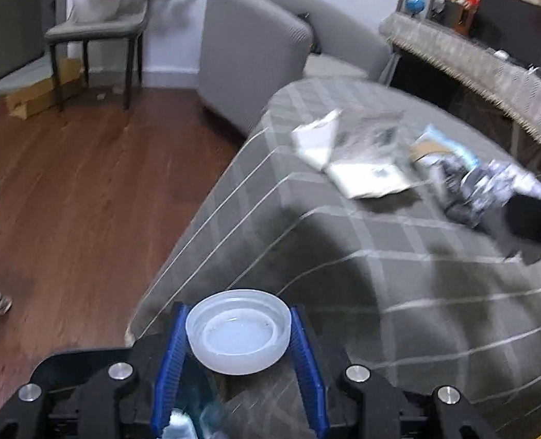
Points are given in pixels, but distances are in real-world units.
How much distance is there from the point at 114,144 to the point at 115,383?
3.887 ft

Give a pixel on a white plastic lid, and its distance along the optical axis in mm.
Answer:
[238, 337], 112 mm

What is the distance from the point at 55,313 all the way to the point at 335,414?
72.6cm

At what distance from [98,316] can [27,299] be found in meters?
0.197

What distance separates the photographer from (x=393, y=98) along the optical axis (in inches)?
16.99

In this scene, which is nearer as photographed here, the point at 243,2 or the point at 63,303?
the point at 63,303

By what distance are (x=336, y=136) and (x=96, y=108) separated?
1.432m

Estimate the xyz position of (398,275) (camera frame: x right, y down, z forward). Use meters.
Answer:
(0.069, 0.029, 0.159)

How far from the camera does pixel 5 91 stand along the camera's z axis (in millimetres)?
1306

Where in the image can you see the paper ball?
[492,181]

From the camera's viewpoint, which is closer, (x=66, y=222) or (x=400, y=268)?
(x=400, y=268)

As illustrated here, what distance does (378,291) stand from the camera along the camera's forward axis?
0.152 metres

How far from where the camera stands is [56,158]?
947 millimetres

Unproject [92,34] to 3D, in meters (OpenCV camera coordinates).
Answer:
(-0.647, -0.716, 0.907)

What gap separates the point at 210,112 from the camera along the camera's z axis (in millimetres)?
1397

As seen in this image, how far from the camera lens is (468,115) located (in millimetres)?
1451

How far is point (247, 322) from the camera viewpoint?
117 mm

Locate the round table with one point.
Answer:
(420,251)

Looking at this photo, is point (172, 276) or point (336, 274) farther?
point (172, 276)

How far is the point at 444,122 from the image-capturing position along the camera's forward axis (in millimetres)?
425
